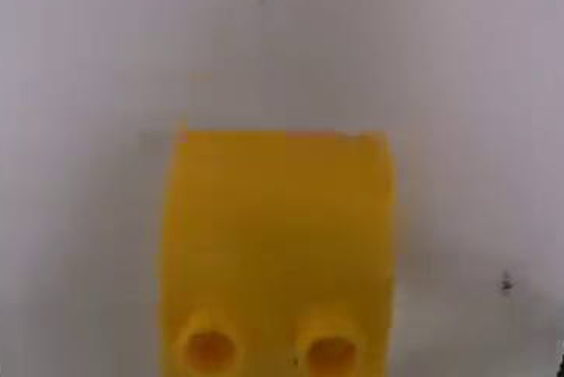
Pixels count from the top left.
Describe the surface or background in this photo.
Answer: a plain, pale grey surface
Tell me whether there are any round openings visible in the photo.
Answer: Yes, there are two round openings near the bottom.
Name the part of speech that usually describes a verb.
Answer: an adverb
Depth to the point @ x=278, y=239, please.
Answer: 7.8 cm or so.
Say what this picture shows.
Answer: A blurry close-up shows a yellow object with two round, raised openings near the bottom, against a plain pale grey surface with a few dark specks.
